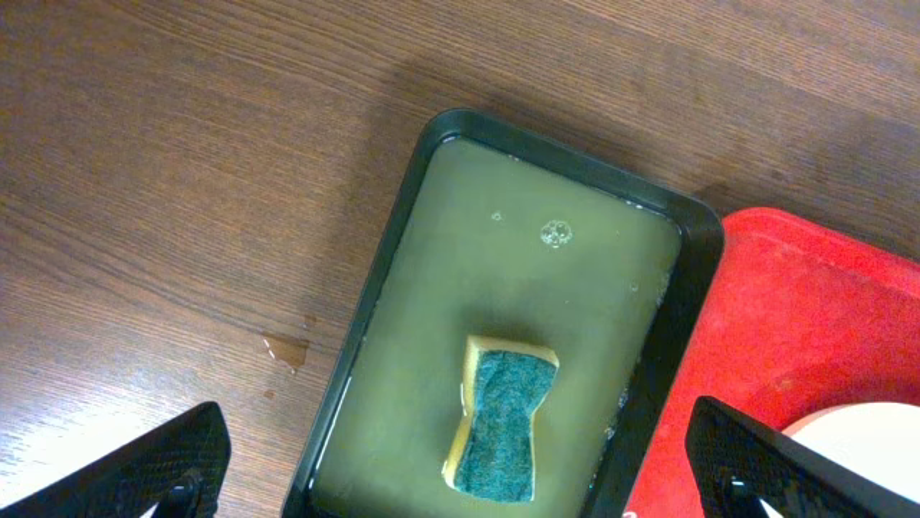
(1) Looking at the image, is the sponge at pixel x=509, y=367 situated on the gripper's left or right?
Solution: right
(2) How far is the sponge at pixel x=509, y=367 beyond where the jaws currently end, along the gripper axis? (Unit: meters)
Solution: 0.150
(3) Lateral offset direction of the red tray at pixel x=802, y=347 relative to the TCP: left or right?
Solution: right
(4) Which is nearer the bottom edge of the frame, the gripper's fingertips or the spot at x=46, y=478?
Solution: the spot at x=46, y=478
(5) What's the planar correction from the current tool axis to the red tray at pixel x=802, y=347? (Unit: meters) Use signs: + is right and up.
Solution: [0.235, -0.122]
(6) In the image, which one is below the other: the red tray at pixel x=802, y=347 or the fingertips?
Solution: the fingertips
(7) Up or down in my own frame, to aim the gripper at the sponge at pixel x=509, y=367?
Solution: down
